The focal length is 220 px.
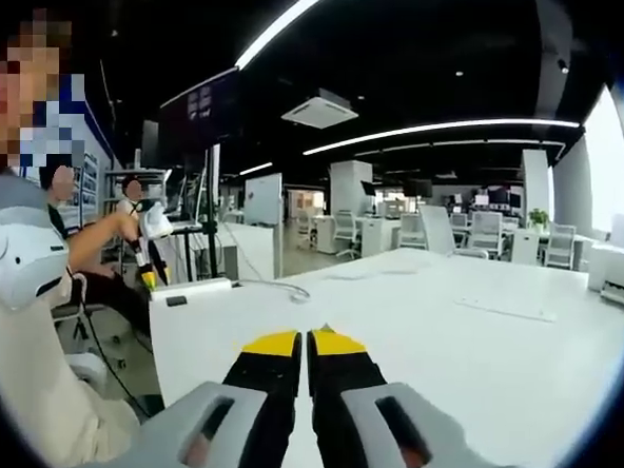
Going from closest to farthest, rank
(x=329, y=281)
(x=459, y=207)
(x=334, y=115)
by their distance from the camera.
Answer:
(x=329, y=281), (x=334, y=115), (x=459, y=207)

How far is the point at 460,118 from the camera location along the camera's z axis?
287.6 cm

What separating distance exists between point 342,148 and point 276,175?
289.4cm

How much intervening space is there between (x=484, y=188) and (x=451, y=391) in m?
5.838

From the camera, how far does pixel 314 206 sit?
16.892 feet

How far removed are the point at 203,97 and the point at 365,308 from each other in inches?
42.76

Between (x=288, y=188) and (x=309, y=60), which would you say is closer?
(x=309, y=60)

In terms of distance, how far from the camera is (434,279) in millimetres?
620

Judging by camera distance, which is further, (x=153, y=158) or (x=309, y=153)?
(x=309, y=153)

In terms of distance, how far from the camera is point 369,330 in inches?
14.44

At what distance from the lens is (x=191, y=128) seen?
88.2cm

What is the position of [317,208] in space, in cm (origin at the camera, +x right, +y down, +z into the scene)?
(13.6, -60.1, 515.7)

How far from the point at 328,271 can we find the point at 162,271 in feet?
1.701

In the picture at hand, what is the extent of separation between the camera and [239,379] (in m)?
0.061

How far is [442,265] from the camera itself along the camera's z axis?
78.7 cm

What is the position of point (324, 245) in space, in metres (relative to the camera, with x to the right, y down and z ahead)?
(0.247, 0.226, 4.531)

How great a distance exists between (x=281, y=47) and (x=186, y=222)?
2.211 m

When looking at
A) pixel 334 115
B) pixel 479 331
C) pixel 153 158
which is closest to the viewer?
pixel 479 331

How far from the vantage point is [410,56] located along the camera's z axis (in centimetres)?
178.2

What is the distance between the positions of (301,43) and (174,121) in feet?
6.021

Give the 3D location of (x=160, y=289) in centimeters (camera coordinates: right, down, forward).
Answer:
(-38.4, 14.4, 45.9)

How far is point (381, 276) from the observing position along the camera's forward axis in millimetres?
689

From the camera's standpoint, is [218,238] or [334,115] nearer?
[218,238]
